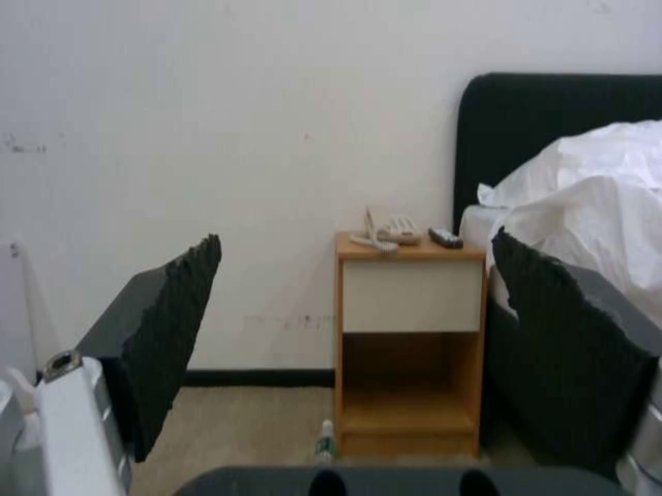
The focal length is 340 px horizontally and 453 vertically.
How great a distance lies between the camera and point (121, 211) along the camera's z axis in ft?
3.840

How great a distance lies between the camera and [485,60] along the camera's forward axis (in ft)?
3.775

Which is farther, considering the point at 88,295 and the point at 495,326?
the point at 88,295

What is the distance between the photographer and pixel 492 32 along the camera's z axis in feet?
3.739

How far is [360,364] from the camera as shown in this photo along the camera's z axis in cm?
120.5

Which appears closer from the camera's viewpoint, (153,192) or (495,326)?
(495,326)

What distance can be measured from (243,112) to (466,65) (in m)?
0.776

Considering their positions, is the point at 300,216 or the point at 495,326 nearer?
the point at 495,326

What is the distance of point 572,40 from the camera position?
1153 millimetres

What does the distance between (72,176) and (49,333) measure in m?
0.448

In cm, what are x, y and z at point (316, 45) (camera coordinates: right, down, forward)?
(-5.2, -51.6, 112.4)

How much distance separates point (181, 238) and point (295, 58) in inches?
24.22

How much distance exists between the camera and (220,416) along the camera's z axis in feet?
3.647

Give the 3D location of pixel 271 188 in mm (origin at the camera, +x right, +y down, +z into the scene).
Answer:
(-214, -162, 1179)

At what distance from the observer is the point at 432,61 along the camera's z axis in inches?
45.05

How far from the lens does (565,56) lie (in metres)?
1.159

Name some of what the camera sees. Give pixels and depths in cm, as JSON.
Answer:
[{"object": "bed", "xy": [587, 200], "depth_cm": 61.3}, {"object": "bottle", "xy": [324, 440], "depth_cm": 93.0}, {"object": "nightstand", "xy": [407, 358], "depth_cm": 120.5}]

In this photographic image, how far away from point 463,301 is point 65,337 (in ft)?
4.521
